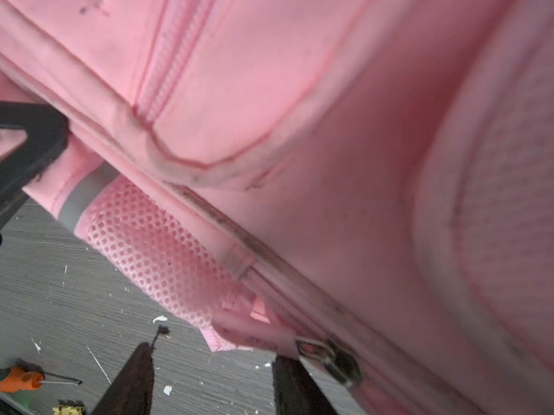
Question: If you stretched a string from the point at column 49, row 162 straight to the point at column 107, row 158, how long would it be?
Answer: roughly 29 mm

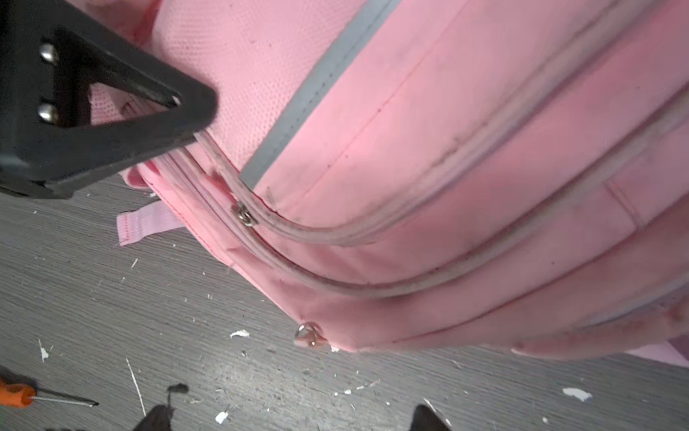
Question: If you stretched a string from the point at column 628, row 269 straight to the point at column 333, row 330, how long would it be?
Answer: roughly 105 mm

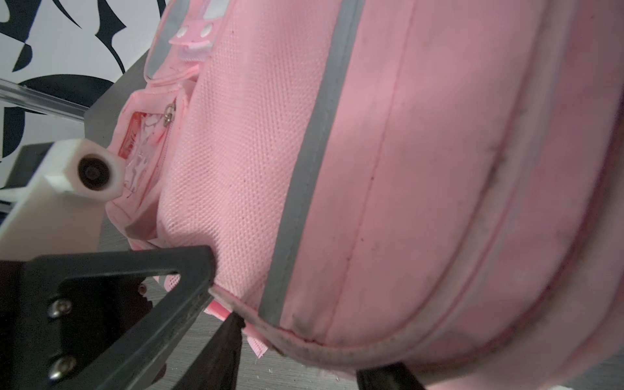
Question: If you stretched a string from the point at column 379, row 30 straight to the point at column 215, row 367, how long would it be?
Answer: roughly 110 mm

